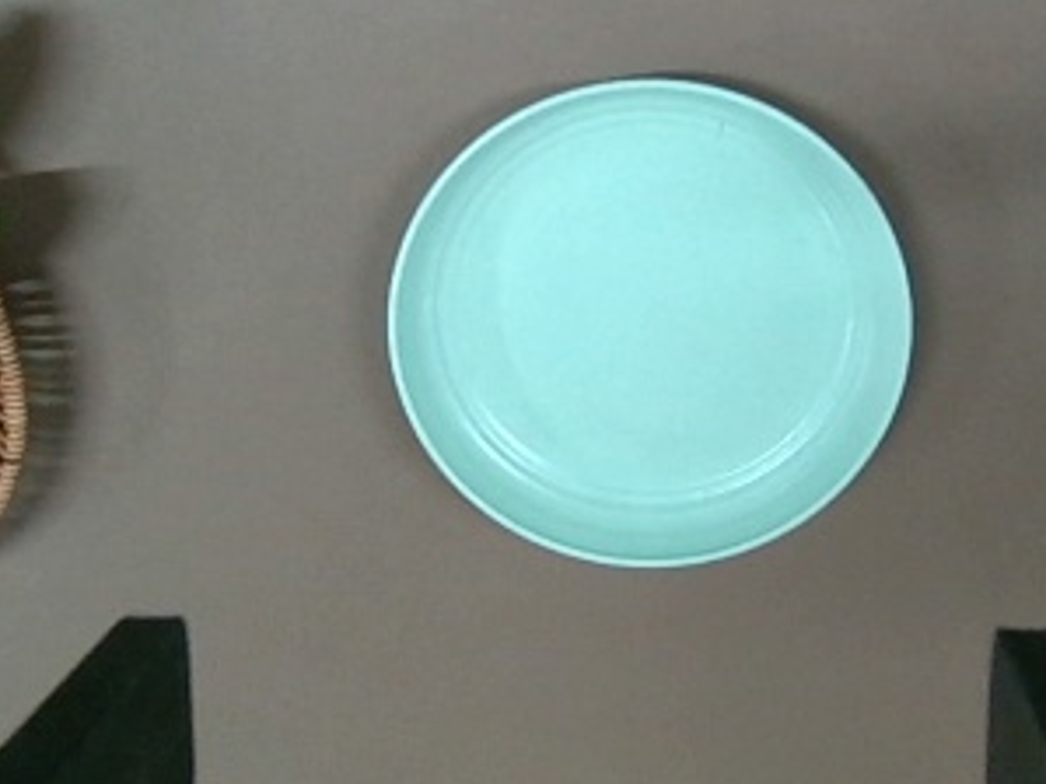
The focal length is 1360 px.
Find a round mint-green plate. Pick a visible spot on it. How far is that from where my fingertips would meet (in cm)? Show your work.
Where the fingertips would meet: at (594, 706), depth ≈ 16.4 cm
Round mint-green plate: at (648, 292), depth ≈ 53.4 cm
Ahead = object depth − fingertip depth = 53.4 − 16.4 = 37.0 cm
Right of the fingertips ≈ -0.2 cm
Down from the fingertips ≈ -2.4 cm
Distance = √(ahead² + right² + down²) = √(37.0² + (-0.2)² + (-2.4)²) = 37.1 cm
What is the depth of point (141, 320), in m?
0.539
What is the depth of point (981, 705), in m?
0.591
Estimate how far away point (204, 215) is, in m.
0.527
